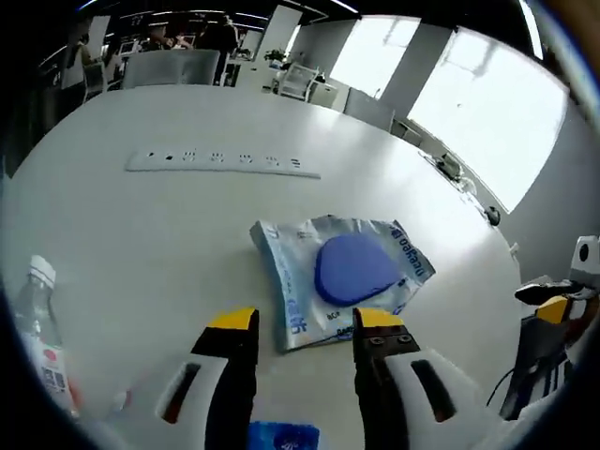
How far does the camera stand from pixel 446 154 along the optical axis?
1063 millimetres

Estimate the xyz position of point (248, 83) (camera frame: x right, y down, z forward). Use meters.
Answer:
(-0.792, -1.942, 2.189)

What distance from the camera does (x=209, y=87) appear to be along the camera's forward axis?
52.8 cm

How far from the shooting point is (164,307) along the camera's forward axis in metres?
0.109

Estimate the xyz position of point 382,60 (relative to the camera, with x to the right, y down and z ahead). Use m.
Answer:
(1.264, -2.657, 2.235)

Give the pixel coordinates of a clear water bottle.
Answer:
(37, 333)

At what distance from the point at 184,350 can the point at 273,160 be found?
27.2cm

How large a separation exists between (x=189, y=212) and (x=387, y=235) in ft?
0.781

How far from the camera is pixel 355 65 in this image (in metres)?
2.740

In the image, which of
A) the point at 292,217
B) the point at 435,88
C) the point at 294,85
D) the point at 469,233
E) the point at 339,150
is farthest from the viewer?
the point at 294,85

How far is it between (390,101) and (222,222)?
118.42 inches

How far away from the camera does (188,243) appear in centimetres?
15.3

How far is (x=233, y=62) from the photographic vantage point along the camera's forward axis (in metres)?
1.840

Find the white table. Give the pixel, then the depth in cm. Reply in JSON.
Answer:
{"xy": [187, 234], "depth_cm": 15.7}

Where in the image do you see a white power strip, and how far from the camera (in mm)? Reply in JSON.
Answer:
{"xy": [224, 163], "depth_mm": 247}

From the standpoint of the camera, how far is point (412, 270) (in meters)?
0.222

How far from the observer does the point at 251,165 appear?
26.6 centimetres

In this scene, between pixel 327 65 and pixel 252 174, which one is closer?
pixel 252 174

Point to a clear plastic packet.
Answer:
(292,273)

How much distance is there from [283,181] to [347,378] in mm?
242

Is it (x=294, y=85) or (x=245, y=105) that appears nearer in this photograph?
(x=245, y=105)
